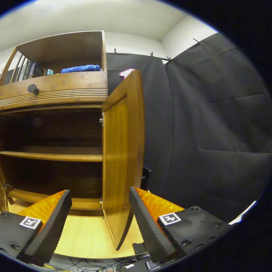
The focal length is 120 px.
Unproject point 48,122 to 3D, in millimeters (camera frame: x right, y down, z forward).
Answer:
(-628, -123, 694)

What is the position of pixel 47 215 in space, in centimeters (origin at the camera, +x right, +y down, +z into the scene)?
(-6.6, 7.9, 5.9)

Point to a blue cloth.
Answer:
[80,68]

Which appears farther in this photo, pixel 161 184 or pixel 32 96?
pixel 161 184

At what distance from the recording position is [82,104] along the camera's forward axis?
39.3 centimetres

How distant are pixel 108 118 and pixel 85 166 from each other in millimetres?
606

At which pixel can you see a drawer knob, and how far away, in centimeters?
[32, 89], 28.5 centimeters

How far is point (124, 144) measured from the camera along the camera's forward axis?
221mm

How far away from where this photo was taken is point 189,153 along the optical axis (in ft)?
3.104

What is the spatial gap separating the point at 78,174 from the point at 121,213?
707mm

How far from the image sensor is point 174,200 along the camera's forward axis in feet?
3.124

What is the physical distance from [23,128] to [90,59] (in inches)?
31.43

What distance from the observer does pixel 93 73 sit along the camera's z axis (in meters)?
0.397

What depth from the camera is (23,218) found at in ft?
0.126

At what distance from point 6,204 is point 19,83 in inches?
29.81

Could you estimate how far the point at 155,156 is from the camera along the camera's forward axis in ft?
3.621

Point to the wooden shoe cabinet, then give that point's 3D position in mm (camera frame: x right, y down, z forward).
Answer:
(50,85), at (-312, -237, 341)

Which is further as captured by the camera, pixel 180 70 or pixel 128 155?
pixel 180 70

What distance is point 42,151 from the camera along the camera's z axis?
1.588 feet
